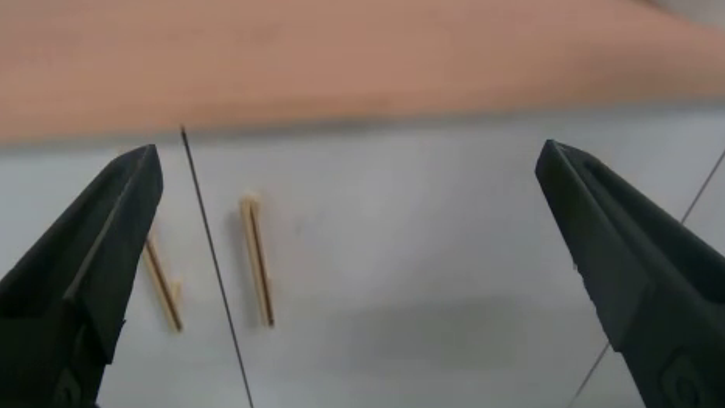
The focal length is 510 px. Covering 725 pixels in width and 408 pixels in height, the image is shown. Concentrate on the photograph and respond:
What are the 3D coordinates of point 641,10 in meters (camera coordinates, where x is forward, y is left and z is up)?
(0.404, -0.216, 0.151)

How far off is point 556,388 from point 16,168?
64.3cm

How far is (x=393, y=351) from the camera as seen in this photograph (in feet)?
1.825

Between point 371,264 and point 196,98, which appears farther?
point 371,264

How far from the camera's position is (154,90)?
11.31 inches

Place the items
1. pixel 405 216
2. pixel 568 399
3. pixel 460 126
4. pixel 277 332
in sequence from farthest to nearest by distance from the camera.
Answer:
pixel 568 399
pixel 277 332
pixel 405 216
pixel 460 126

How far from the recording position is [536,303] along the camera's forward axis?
0.517 meters

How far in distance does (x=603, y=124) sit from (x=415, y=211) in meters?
0.144

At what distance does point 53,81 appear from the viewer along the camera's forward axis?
294mm

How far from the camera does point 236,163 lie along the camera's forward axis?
34.3 centimetres

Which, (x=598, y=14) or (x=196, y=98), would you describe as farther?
(x=598, y=14)

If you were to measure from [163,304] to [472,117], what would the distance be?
28.1cm

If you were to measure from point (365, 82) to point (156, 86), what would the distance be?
126 mm

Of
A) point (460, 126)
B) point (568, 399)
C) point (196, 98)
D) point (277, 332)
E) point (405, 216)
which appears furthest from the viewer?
point (568, 399)

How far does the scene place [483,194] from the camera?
39.6 cm

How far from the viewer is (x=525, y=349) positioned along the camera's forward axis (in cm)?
58.5

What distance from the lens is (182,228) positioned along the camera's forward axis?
383mm

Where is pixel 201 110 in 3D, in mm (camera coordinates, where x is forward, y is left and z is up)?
(294, 97, 56)

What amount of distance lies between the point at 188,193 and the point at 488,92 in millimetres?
216

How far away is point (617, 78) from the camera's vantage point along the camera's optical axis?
1.059 feet

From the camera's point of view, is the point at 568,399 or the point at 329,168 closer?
the point at 329,168

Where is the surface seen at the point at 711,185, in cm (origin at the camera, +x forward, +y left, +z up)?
(42.6, -27.8, 1.5)

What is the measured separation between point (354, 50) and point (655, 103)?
0.678ft
